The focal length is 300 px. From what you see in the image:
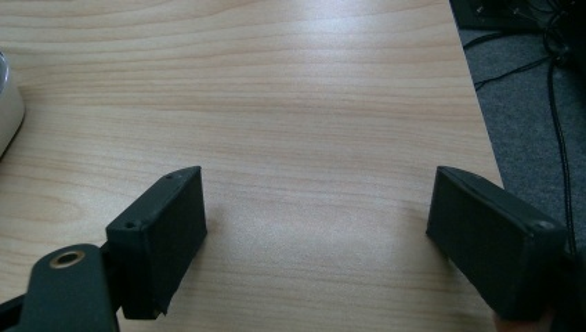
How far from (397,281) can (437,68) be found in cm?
10.0

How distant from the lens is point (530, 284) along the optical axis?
6.1 centimetres

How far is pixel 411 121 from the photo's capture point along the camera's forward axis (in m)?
0.125

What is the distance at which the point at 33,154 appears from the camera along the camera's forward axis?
11.8 centimetres

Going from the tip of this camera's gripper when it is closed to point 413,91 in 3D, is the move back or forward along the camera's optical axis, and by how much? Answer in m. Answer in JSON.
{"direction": "forward", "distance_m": 0.021}

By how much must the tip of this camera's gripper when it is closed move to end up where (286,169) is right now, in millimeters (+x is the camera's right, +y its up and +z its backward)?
(-11, 5, -2)

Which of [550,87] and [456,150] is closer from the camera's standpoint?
[456,150]

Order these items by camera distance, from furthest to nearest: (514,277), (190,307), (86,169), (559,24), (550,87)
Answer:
(559,24)
(550,87)
(86,169)
(190,307)
(514,277)

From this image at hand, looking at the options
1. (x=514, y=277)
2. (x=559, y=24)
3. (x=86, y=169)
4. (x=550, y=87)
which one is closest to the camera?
(x=514, y=277)

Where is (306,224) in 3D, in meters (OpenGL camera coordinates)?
(0.005, -0.020, -0.104)

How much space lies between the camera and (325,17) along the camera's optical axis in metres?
0.159

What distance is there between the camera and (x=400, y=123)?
0.408 ft

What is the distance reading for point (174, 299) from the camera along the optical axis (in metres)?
0.093

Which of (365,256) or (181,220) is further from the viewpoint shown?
(365,256)

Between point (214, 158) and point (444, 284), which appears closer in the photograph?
point (444, 284)

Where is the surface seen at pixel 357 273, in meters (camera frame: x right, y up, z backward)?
(0.021, -0.034, -0.096)

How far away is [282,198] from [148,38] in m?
0.112

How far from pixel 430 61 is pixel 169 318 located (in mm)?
150

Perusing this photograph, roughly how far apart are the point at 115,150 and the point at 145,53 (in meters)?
0.056

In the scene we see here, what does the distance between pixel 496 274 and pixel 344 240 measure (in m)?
0.045

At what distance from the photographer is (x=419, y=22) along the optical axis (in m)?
0.156

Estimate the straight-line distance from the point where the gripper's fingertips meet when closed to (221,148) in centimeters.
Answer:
4.0

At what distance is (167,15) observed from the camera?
0.524 feet

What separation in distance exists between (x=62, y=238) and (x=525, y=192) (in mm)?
1110

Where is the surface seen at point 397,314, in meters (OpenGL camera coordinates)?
(0.032, -0.045, -0.090)

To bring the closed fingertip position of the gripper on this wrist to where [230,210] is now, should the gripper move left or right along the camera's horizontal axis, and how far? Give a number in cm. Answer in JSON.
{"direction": "left", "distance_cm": 3.1}

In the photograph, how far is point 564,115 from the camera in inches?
40.40
